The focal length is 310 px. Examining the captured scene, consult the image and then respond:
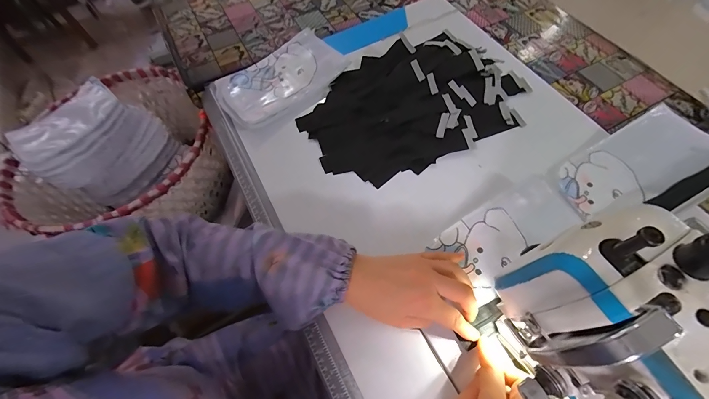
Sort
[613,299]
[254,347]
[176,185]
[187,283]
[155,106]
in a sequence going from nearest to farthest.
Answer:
[613,299] < [187,283] < [254,347] < [176,185] < [155,106]

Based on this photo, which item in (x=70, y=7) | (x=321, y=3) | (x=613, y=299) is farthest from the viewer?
(x=70, y=7)

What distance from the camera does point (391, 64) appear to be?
51.1 cm

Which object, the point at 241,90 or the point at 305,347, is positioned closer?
the point at 305,347

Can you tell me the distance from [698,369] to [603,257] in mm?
57

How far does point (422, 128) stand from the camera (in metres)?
0.458

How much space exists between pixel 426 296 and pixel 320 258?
0.118m

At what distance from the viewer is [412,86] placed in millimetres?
481

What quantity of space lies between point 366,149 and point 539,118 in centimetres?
27.9

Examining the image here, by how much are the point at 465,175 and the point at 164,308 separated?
15.99 inches

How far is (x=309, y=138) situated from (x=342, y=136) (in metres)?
0.055

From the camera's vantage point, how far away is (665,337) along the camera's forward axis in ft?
0.412

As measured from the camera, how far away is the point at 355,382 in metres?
0.335

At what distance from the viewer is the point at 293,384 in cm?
45.5

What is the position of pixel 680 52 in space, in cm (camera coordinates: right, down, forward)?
(201.8, -91.2, 189.4)

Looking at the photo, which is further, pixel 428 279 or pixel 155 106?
pixel 155 106

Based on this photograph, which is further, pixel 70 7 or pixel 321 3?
pixel 70 7

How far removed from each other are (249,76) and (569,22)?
2.069ft

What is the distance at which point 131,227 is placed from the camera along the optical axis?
31.5 cm

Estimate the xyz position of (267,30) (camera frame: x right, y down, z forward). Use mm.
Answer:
(-173, -339, 611)

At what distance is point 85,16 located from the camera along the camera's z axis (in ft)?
5.364

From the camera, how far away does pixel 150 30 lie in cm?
178.6

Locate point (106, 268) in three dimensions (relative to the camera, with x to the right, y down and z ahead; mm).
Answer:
(-228, 63, 281)
